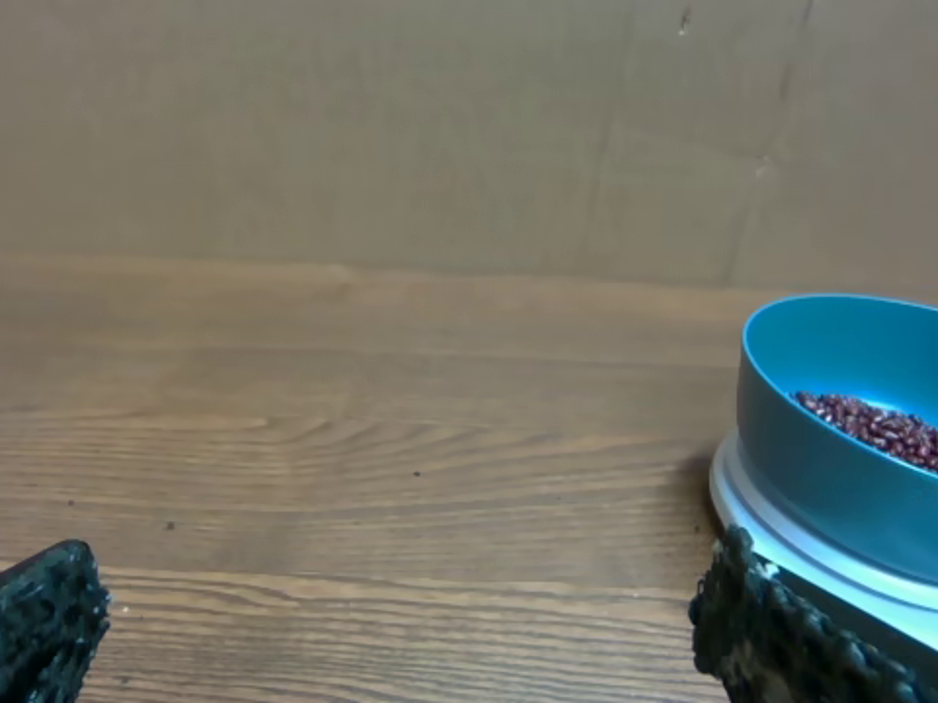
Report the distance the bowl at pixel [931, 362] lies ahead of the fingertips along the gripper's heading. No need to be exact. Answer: 24 cm
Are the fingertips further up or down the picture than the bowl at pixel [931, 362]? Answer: down
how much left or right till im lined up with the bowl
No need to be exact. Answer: 28 cm right
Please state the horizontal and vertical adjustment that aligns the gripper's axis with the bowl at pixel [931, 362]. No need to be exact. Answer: 28 cm right, 8 cm down
